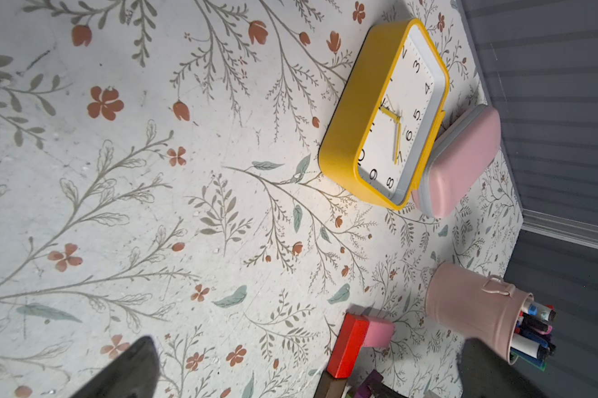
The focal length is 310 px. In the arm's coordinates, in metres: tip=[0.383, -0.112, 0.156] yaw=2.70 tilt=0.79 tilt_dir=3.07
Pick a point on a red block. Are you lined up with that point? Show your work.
Red block: at (355, 325)
Where the gripper would land if lowered straight down: (164, 232)
Gap right in the picture ≈ 0.172 m
Gap up in the picture ≈ -0.138 m
Picture right, in the arm's axes = (cos(yaw), sin(yaw)) = (cos(2.70), sin(2.70)) = (-0.904, 0.427)
Picture up, in the arm's axes = (-sin(yaw), cos(yaw)) = (-0.427, -0.904)
Move = gap right · picture right + gap up · picture up = 0.172 · (-0.904, 0.427) + (-0.138) · (-0.427, -0.904) = (-0.097, 0.198) m
New position = tip + move = (0.383, -0.112) + (-0.097, 0.198) = (0.286, 0.086) m
Distance to move = √((-0.097)² + 0.198²) = 0.220 m
Lined up (within 0.02 m)? 0.220 ≥ 0.02, so no
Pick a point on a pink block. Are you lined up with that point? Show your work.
Pink block: at (379, 334)
Where the gripper would land if lowered straight down: (164, 232)
Gap right in the picture ≈ 0.214 m
Gap up in the picture ≈ -0.169 m
Picture right, in the arm's axes = (cos(yaw), sin(yaw)) = (cos(2.70), sin(2.70)) = (-0.904, 0.427)
Picture up, in the arm's axes = (-sin(yaw), cos(yaw)) = (-0.427, -0.904)
Move = gap right · picture right + gap up · picture up = 0.214 · (-0.904, 0.427) + (-0.169) · (-0.427, -0.904) = (-0.121, 0.244) m
New position = tip + move = (0.383, -0.112) + (-0.121, 0.244) = (0.262, 0.132) m
Distance to move = √((-0.121)² + 0.244²) = 0.272 m
Lined up (within 0.02 m)? 0.272 ≥ 0.02, so no
